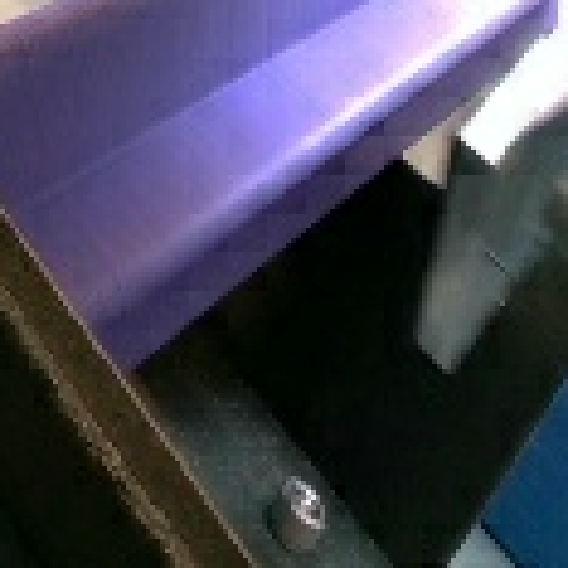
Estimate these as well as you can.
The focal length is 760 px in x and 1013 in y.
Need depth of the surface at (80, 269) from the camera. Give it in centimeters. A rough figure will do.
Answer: Around 11 cm
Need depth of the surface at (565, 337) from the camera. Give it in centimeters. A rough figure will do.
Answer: Around 14 cm
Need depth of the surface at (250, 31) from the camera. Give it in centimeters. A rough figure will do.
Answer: Around 14 cm
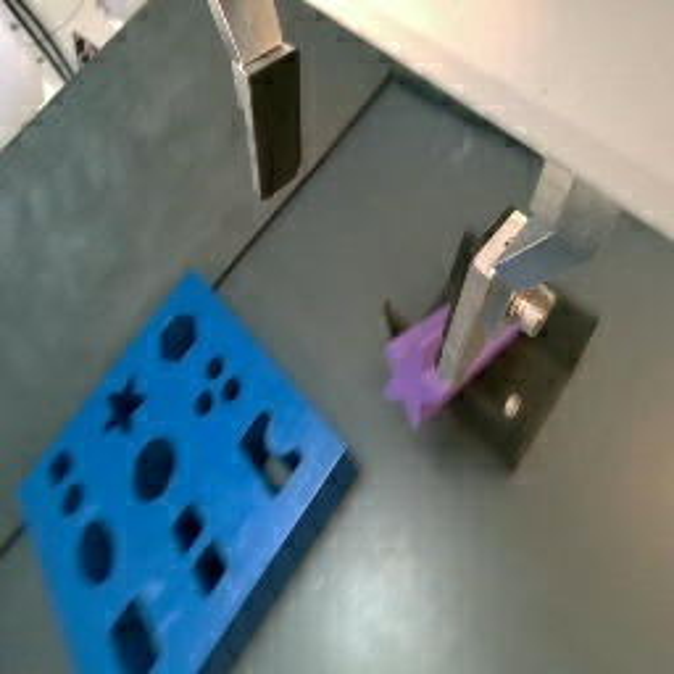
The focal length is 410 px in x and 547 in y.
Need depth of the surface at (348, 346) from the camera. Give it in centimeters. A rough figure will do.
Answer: Around 40 cm
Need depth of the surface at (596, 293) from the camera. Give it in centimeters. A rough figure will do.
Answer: Around 35 cm
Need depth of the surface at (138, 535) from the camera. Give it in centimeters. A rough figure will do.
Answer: Around 33 cm
